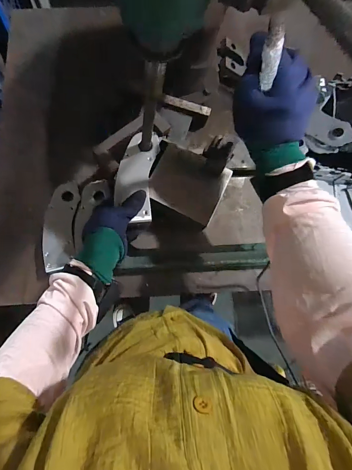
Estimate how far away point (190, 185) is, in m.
0.507
